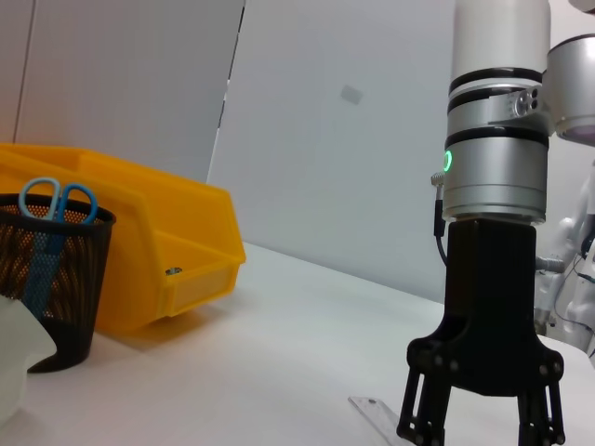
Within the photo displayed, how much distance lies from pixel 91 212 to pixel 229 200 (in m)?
0.165

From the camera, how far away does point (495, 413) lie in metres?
0.486

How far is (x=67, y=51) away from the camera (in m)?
0.567

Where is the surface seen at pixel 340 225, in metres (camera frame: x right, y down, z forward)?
(0.076, 0.000, 0.867)

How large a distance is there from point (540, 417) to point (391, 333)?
13.26 inches

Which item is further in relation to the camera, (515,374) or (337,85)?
(337,85)

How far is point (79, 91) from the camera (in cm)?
59.8

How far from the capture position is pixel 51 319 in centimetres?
37.9

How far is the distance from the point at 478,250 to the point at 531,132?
69 mm

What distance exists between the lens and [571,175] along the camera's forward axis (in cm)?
225.0

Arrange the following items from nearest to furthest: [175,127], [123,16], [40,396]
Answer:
[40,396], [123,16], [175,127]

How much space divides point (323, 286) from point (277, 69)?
0.342 meters

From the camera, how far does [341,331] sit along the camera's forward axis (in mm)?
602

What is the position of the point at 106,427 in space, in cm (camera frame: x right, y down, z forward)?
(-10.9, 12.0, 33.6)

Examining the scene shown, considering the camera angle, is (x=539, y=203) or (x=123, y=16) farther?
(x=123, y=16)

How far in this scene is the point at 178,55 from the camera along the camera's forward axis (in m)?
0.743

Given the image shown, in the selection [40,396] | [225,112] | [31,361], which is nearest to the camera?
[31,361]

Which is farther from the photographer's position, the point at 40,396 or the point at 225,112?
the point at 225,112

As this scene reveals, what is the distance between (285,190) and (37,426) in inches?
23.70

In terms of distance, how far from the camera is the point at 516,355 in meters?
0.293

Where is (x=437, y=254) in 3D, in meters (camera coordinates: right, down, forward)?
(0.215, 0.043, 0.833)

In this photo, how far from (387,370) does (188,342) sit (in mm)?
184

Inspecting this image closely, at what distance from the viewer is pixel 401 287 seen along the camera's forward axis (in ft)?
2.797
